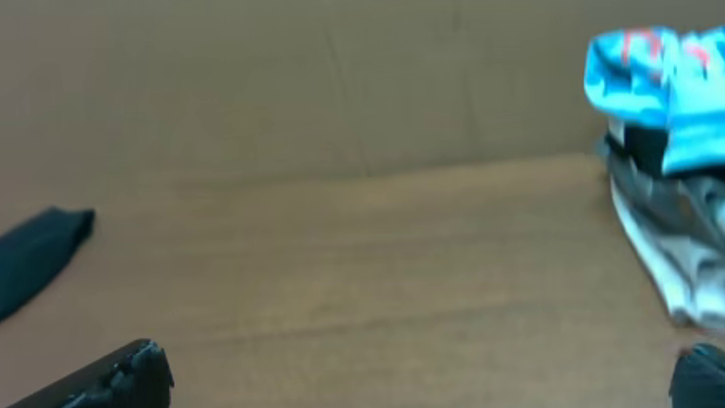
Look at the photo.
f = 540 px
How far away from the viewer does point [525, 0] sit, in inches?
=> ~21.4 in.
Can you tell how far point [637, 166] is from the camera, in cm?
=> ~39.8 cm.
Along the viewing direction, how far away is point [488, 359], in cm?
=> ~36.9 cm.
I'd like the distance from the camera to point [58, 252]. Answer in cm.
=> ~69.2 cm.
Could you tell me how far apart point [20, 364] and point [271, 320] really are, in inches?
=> ~9.2 in.
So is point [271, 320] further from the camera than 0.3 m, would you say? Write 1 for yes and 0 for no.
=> 1
